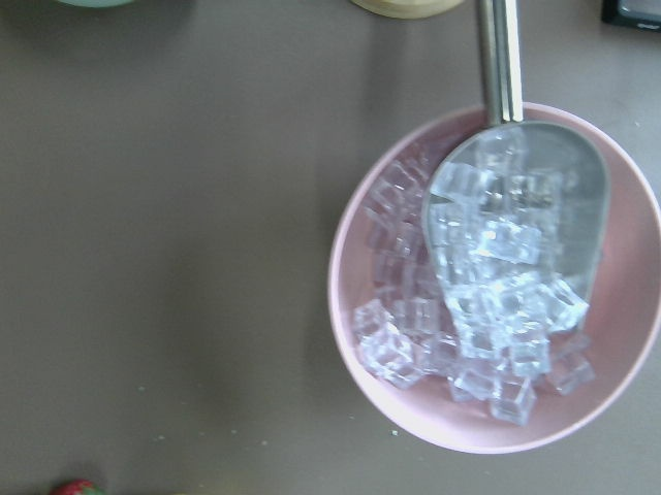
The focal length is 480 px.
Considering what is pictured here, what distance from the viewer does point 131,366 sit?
336mm

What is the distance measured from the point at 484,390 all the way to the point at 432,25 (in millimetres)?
255

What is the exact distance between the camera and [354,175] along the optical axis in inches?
13.63

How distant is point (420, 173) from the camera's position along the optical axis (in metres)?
0.272

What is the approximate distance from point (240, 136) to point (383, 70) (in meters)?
0.114

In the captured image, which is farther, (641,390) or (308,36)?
(641,390)

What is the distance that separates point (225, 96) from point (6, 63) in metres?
0.142

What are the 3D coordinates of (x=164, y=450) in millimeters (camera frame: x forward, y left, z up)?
(343, 120, -147)

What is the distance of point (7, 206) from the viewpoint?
31.9 centimetres

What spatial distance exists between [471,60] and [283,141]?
15.2 centimetres

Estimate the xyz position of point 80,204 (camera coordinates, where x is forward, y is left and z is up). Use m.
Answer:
(0.324, 0.171, 0.028)

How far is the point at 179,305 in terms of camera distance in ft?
1.108

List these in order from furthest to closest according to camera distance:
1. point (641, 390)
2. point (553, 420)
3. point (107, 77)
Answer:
point (641, 390)
point (107, 77)
point (553, 420)

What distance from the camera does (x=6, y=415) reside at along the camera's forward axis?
0.328 metres

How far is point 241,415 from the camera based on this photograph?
34.9 centimetres

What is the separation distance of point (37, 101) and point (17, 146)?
0.033m

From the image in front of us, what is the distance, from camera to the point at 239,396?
1.140ft

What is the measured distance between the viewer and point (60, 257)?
325mm

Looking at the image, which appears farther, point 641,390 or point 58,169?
point 641,390

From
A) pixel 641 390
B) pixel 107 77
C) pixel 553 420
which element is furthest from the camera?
pixel 641 390

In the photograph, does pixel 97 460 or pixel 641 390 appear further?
pixel 641 390

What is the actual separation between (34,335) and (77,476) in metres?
0.105

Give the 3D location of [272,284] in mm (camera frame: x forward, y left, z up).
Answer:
(344, 43, -28)
